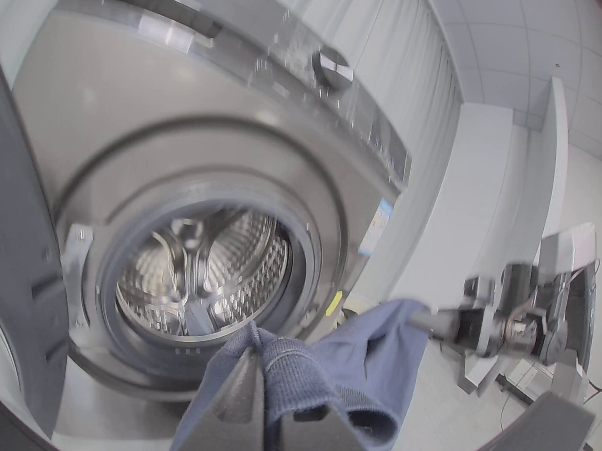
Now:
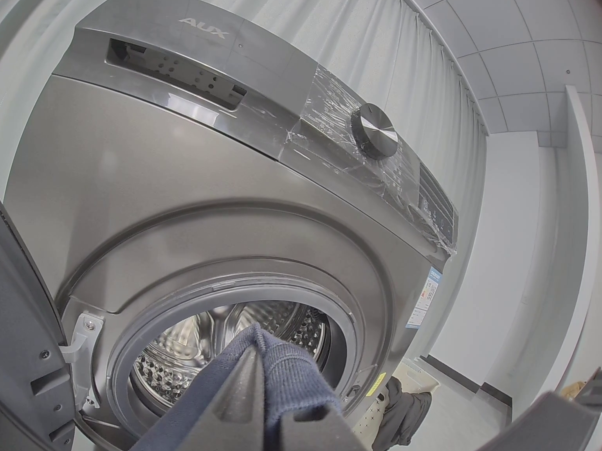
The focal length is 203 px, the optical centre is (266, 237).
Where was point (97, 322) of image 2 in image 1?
[88, 233]
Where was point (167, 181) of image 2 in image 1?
[152, 98]
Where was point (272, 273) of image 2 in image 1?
[240, 183]
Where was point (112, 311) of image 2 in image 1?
[101, 220]
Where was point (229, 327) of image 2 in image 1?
[201, 261]
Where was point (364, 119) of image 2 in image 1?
[323, 58]
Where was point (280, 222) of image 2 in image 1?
[247, 138]
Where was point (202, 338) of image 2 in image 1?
[176, 273]
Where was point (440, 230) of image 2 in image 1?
[391, 166]
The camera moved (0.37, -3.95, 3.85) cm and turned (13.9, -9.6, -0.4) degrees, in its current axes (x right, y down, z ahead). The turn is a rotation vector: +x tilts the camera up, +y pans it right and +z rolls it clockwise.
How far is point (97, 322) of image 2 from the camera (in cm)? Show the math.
In image 1: (88, 233)
Lens distortion: too large to triangulate
Depth ≈ 14.4 cm
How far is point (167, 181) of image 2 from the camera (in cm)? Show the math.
In image 1: (152, 98)
Lens distortion: too large to triangulate
Depth ≈ 14.0 cm
